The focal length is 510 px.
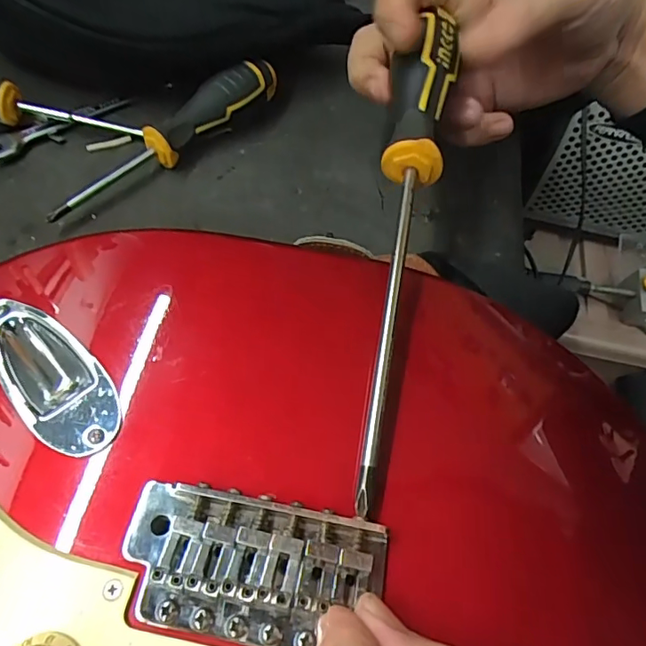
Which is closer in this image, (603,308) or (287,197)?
(287,197)

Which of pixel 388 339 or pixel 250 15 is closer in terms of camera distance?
pixel 388 339

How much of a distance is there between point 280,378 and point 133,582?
3.29 inches

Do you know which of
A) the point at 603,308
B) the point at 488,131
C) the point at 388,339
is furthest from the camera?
the point at 603,308

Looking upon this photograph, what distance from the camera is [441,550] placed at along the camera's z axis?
0.559ft

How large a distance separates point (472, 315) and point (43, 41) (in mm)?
291

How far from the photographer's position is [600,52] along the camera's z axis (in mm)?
290

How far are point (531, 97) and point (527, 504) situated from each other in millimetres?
245

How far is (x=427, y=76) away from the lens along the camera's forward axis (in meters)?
0.24

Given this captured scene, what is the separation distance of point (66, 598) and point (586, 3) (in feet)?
1.06

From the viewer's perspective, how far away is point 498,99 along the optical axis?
0.31 m

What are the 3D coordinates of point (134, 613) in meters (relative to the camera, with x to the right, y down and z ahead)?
(-0.056, 0.087, 0.153)

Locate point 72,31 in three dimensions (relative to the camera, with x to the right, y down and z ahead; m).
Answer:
(-0.139, -0.162, 0.285)

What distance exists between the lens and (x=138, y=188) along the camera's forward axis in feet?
1.02

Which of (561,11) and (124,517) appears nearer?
(124,517)

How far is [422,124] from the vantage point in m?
0.24

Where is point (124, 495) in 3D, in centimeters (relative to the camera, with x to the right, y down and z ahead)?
(-6.6, 5.8, 17.1)

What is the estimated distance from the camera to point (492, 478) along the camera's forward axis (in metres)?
0.18

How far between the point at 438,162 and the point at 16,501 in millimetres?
207

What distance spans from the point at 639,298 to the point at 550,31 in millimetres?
598

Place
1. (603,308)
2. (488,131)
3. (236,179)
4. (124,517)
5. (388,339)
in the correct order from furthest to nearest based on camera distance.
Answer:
(603,308), (236,179), (488,131), (388,339), (124,517)

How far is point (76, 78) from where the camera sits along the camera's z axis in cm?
33.2

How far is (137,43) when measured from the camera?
0.954ft
